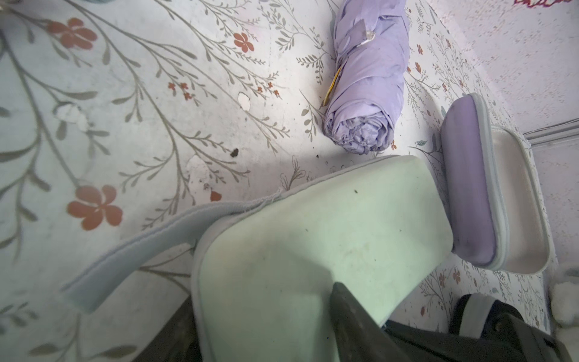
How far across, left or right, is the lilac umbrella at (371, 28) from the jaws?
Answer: Right: 0.07 m
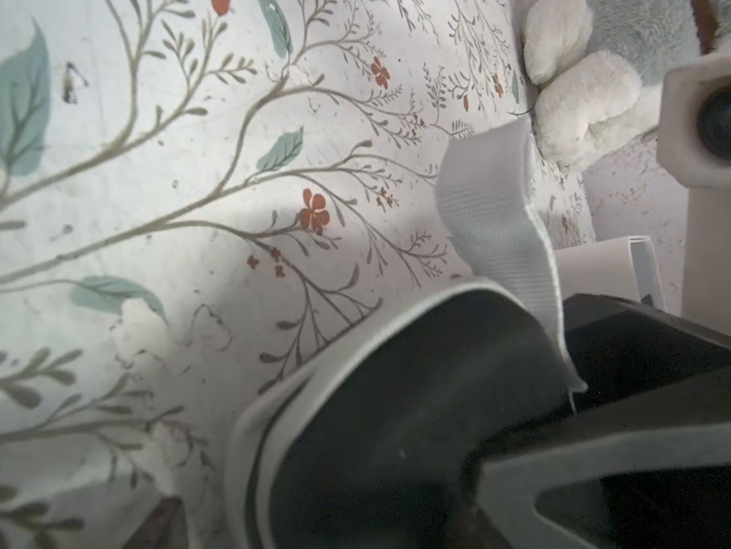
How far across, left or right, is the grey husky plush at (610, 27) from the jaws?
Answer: Right: 0.23 m
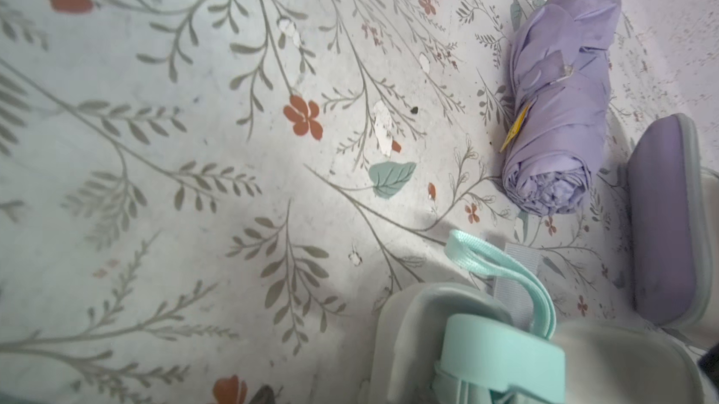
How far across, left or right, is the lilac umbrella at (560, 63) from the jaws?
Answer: Right: 0.13 m
